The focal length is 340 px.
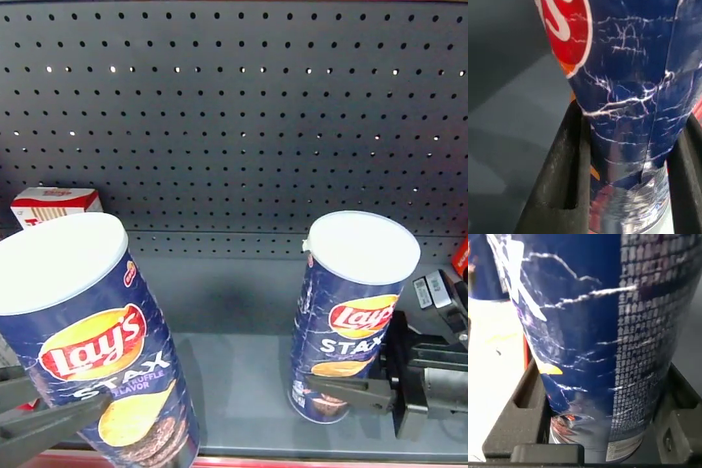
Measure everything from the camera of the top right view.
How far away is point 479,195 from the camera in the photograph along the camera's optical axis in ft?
0.868

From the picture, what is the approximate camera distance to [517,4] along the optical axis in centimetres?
41.0

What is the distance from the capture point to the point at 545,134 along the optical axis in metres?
0.306

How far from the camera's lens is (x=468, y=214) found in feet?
0.839

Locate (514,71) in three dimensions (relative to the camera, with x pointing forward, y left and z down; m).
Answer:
(0.346, 0.071, -0.047)

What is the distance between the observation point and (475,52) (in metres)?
0.354

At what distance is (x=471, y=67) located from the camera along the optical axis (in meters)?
0.342

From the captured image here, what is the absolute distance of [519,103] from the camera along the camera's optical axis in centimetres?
32.2

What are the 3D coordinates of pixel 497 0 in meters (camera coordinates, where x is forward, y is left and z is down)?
(0.409, 0.104, -0.139)

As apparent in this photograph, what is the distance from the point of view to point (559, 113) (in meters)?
0.322

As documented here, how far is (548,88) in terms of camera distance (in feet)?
1.110

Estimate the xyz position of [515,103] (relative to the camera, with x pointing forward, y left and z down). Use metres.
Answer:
(0.321, 0.065, -0.012)

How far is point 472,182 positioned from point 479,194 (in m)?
0.012
